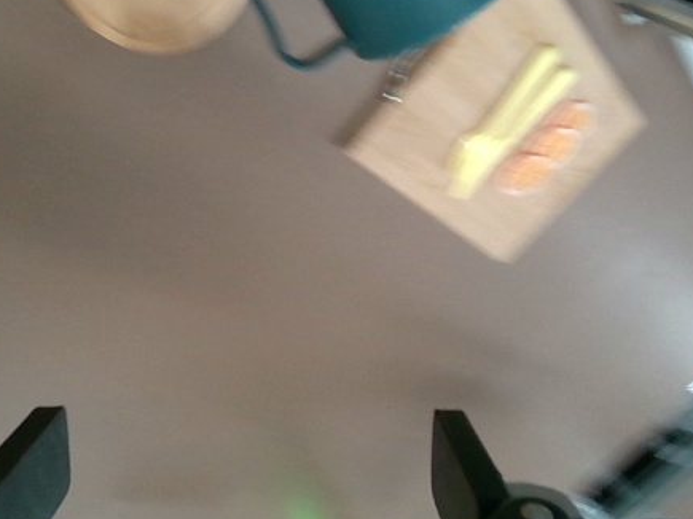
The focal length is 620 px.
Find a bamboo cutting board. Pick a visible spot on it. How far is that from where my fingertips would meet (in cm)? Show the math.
Where the fingertips would meet: at (249, 445), depth ~ 16.4 cm
Bamboo cutting board: at (405, 142), depth ~ 60.4 cm
Forward = object depth - fingertip depth = 60.4 - 16.4 = 44.0 cm
Right of the fingertips ~ 12.4 cm
Down from the fingertips ~ -13.1 cm
Straight-line distance = sqrt(forward**2 + right**2 + down**2) = sqrt(44.0**2 + 12.4**2 + (-13.1)**2) = 47.6 cm
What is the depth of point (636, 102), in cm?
74.1
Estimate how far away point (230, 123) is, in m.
0.532
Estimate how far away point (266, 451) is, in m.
0.852
